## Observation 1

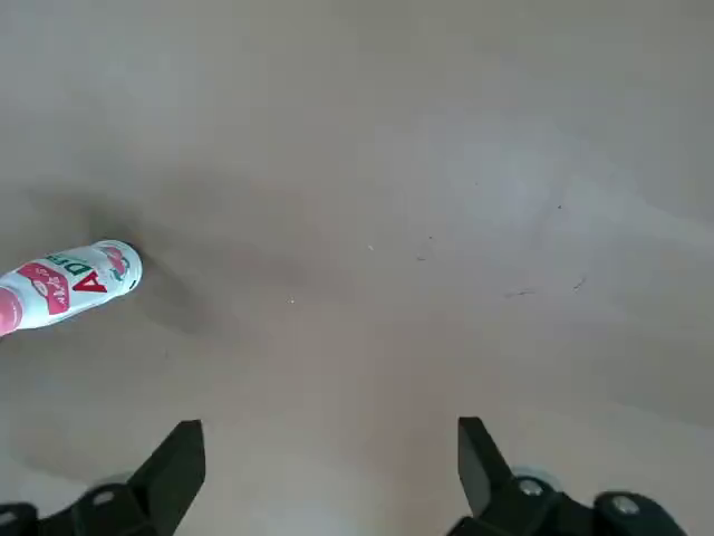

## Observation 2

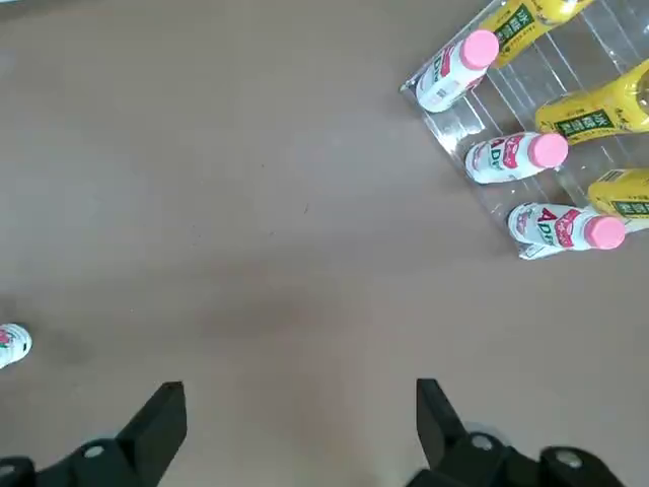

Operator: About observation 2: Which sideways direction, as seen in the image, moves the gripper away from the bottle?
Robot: left
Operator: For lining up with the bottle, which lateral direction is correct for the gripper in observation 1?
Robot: left
